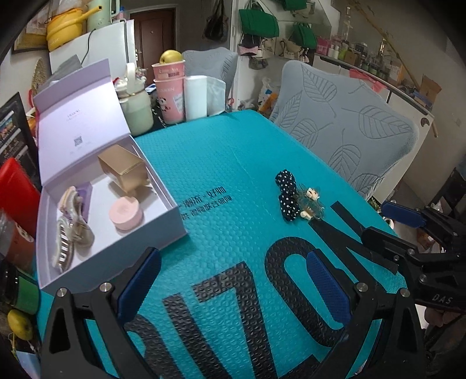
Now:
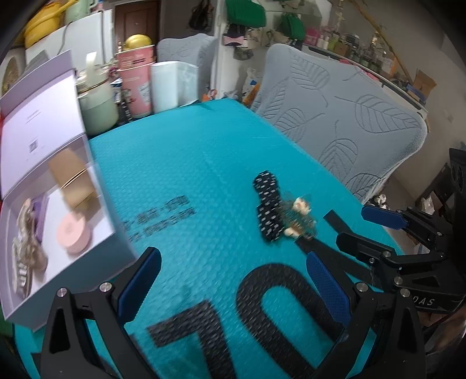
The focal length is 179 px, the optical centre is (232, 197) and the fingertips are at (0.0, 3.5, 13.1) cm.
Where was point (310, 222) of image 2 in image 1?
[319, 207]
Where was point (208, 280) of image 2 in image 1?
[243, 247]
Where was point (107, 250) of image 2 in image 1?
[160, 226]
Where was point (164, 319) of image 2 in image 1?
[208, 278]
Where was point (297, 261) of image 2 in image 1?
[310, 236]
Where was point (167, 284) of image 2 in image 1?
[210, 250]
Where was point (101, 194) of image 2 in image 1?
[156, 182]
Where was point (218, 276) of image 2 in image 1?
[250, 245]
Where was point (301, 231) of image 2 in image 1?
[312, 214]
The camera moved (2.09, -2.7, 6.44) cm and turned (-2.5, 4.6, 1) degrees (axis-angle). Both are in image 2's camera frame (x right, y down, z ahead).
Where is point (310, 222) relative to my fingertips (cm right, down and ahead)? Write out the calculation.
Match in image 1: (319, 207)
Lens distortion: too large to triangulate
Depth ≈ 18.4 cm
Right of the camera ≈ 8.7 cm
Down from the camera ≈ 2.8 cm
Offset = (right, down, depth) - fingertips = (8.7, 2.8, 18.4) - (0.0, 3.5, 13.1) = (8.7, -0.7, 5.3) cm
Would the fingertips close on that exact spot? no
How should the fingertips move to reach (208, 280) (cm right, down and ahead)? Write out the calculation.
Match in image 1: (243, 247)
Lens distortion: too large to triangulate
Depth ≈ 16.1 cm
Right of the camera ≈ -2.3 cm
Down from the camera ≈ 8.1 cm
Offset = (right, down, depth) - fingertips = (-2.3, 8.1, 16.1) - (0.0, 3.5, 13.1) = (-2.3, 4.6, 3.0) cm
Would the fingertips close on that exact spot? no
